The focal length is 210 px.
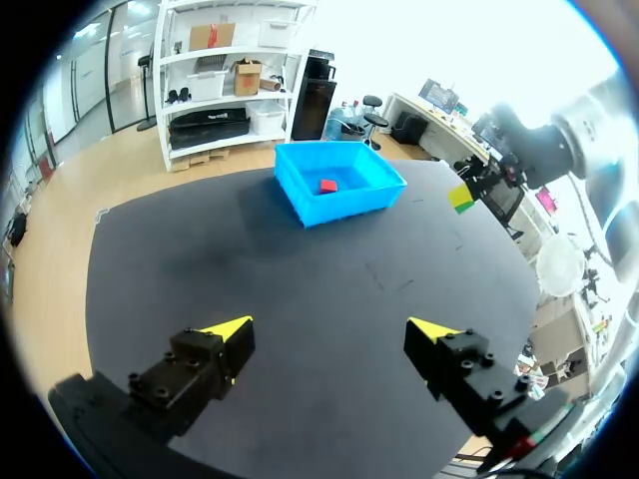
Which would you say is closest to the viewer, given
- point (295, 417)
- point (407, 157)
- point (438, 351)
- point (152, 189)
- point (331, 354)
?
point (438, 351)

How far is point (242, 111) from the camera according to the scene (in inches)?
58.74

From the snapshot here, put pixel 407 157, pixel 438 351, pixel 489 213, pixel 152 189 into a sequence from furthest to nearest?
pixel 407 157 → pixel 152 189 → pixel 489 213 → pixel 438 351

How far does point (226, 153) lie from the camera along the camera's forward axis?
151.6cm

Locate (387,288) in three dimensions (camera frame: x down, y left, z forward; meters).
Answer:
(0.071, -0.094, 0.322)

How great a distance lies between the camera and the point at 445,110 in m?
2.068

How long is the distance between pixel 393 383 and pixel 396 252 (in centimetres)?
22.9

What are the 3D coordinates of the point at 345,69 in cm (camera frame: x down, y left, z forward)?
(-186.9, -18.0, 166.1)

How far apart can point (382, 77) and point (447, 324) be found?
107.69 inches

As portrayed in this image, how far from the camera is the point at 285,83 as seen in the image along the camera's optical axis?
1.466 meters

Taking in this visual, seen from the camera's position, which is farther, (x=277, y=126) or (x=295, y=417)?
(x=277, y=126)

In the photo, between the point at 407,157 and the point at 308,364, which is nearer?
the point at 308,364

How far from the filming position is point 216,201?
0.342m

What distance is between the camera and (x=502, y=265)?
1.524 feet

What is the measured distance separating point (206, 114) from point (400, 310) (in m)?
1.951

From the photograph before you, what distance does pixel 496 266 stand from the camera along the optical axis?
44.9 centimetres

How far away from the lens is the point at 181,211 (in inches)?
12.14

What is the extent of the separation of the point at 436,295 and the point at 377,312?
13.2 cm

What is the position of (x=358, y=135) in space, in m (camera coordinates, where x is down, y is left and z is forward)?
(-1.127, -0.308, 1.947)

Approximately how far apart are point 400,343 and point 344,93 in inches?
96.29

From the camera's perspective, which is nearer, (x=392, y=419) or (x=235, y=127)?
(x=392, y=419)

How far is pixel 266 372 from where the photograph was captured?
0.684 feet

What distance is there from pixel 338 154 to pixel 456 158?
2743mm
